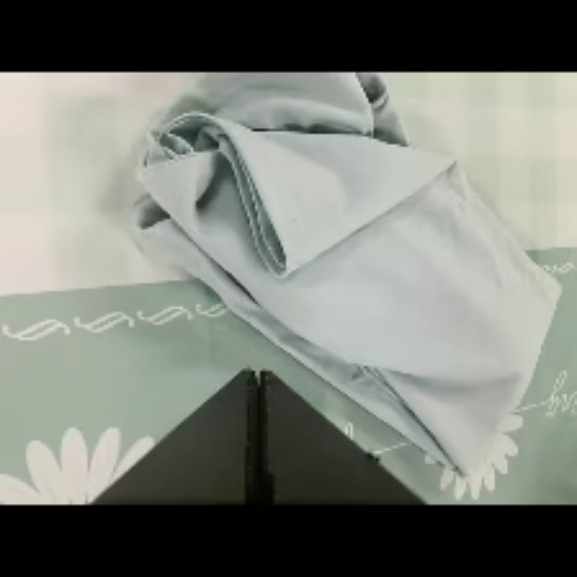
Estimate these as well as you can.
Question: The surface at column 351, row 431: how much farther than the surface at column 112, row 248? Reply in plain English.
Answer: With the surface at column 112, row 248 set to zero depth, the surface at column 351, row 431 sits at 9.1 cm.

